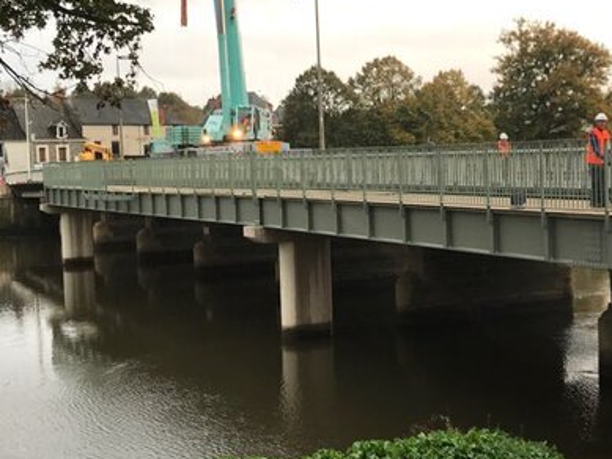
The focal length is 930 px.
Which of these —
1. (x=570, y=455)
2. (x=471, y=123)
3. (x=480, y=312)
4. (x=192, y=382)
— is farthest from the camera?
(x=471, y=123)

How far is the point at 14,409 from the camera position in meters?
22.1

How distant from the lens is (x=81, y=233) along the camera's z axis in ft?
179

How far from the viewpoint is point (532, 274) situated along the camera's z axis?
102 feet

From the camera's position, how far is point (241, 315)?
34.3 m

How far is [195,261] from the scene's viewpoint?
4526 centimetres

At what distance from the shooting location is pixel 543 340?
26.6 metres

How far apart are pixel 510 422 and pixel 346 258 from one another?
63.8 feet

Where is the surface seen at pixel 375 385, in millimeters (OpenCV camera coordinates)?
(1697, 3813, 22524)

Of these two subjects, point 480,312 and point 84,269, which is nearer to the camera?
point 480,312

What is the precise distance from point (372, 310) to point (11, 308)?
15656mm

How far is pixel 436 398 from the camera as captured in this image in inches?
829

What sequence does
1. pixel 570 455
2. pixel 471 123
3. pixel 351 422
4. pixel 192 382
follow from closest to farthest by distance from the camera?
pixel 570 455, pixel 351 422, pixel 192 382, pixel 471 123

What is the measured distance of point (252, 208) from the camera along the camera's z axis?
2886 cm

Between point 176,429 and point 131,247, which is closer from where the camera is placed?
point 176,429

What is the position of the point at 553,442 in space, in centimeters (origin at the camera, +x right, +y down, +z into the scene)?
(461, 399, 1697)

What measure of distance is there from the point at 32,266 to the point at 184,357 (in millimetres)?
31010

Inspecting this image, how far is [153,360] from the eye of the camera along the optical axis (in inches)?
1072

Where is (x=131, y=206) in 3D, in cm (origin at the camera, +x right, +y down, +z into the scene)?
(-764, -101, 4206)

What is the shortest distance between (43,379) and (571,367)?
45.5 feet

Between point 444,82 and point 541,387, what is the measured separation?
5026 centimetres

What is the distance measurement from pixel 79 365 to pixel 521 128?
38446mm

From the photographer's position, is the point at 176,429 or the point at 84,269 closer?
the point at 176,429
